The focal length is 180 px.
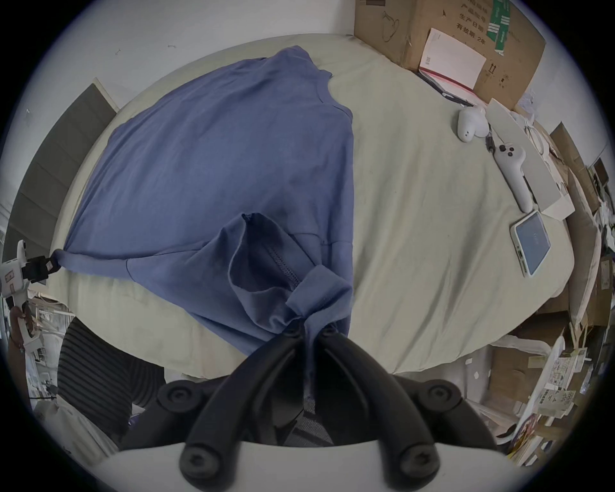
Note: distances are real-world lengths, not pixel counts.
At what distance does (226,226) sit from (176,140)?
16.8cm

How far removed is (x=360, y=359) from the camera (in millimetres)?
65

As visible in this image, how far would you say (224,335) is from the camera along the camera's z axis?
116 mm

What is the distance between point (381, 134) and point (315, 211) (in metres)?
0.14

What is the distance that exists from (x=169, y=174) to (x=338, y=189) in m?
0.19

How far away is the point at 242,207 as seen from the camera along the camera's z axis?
0.476ft

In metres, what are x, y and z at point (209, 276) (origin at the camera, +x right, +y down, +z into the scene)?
(-0.076, 0.023, 0.127)

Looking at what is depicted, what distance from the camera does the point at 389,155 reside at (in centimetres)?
16.5

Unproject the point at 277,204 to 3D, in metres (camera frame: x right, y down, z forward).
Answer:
(-0.024, -0.033, 0.142)

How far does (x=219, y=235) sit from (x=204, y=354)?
99 mm

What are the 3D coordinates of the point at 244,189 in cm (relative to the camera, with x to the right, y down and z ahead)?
(-5.6, -5.0, 15.0)

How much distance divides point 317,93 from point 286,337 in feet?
0.91

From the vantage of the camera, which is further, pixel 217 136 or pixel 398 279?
pixel 217 136

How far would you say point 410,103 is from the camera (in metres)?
0.20

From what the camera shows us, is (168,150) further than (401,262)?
Yes

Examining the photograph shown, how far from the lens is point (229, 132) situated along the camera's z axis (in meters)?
0.17

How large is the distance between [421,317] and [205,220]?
197 millimetres

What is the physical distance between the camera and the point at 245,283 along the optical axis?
0.403 ft

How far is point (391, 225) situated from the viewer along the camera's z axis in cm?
14.1

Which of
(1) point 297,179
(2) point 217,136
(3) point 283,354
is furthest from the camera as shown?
(2) point 217,136

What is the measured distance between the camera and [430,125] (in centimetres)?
18.6

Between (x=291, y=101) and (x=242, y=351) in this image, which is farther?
(x=291, y=101)

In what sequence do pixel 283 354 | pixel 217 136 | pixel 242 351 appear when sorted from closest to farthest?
pixel 283 354 < pixel 242 351 < pixel 217 136
